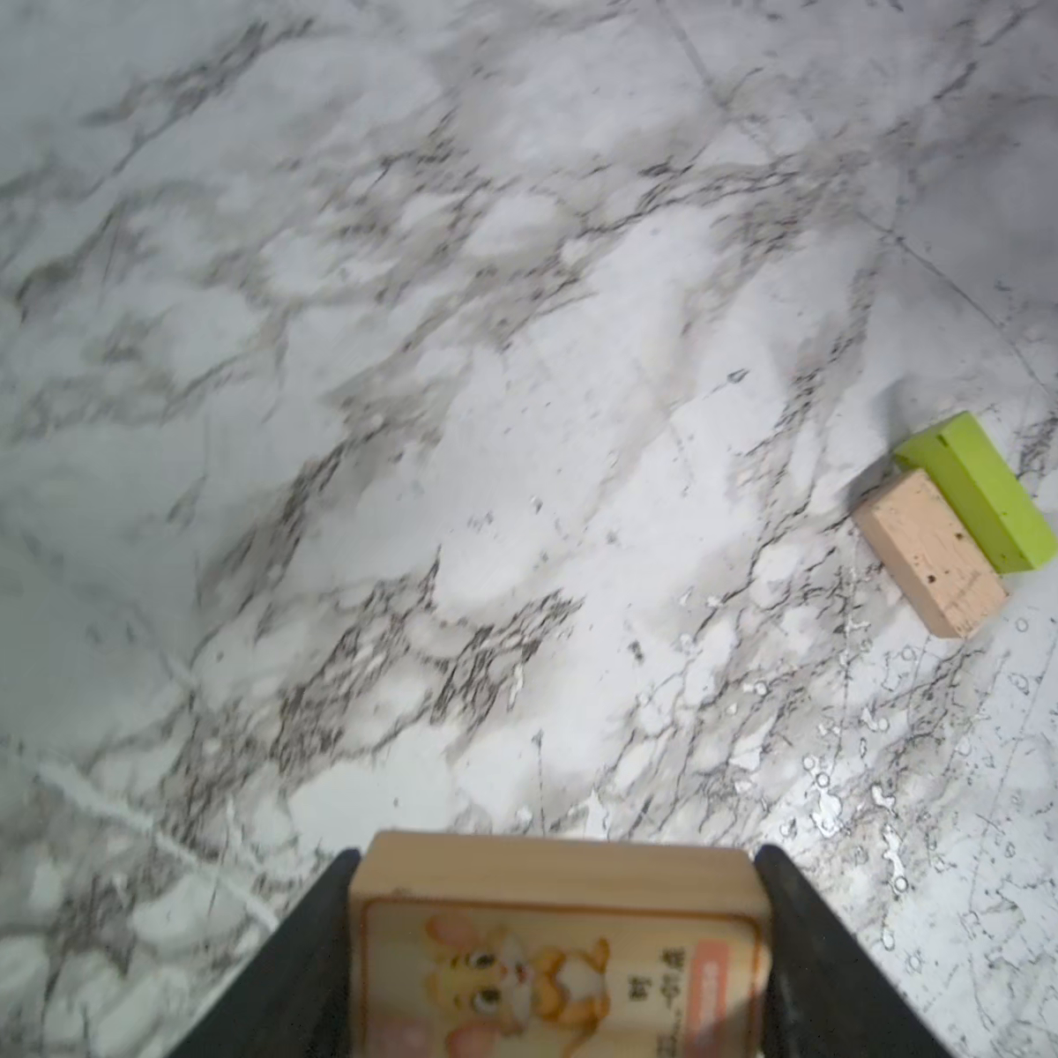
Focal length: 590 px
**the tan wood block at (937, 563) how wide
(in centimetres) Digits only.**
3.3

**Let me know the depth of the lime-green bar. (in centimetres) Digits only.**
22.3

